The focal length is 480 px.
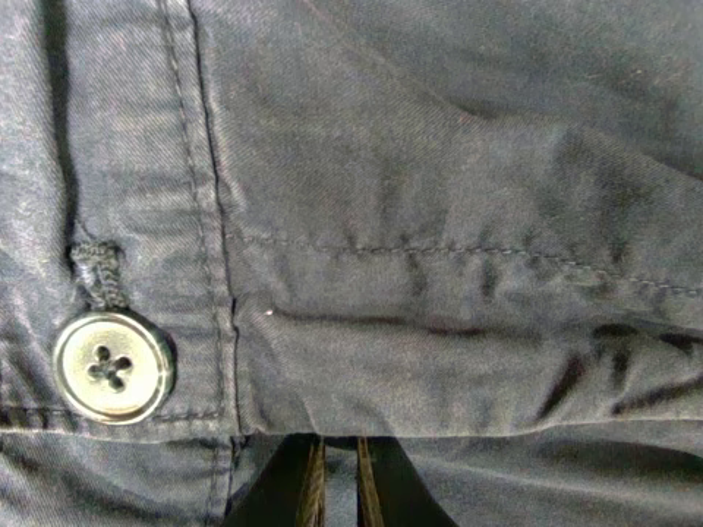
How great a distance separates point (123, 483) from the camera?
7.9 cm

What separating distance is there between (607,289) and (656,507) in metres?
0.060

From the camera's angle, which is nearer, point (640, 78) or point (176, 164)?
point (176, 164)

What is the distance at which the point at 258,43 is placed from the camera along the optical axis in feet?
0.209

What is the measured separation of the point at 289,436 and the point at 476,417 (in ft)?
0.105

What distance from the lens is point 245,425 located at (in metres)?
0.074

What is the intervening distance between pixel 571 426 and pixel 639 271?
3.5 centimetres

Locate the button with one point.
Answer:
(113,371)

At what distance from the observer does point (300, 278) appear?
0.072m

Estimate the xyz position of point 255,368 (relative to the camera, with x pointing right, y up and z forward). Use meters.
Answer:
(-0.015, -0.016, 0.072)

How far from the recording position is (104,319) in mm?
65

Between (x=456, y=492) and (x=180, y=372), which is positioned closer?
(x=180, y=372)

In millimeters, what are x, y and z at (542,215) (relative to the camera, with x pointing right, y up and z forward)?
(32, 8, 80)

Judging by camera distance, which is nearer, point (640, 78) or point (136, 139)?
point (136, 139)

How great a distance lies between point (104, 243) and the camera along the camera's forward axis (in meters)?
0.065

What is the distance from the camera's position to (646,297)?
0.089 metres

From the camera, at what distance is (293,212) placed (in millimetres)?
70

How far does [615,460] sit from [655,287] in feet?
0.134
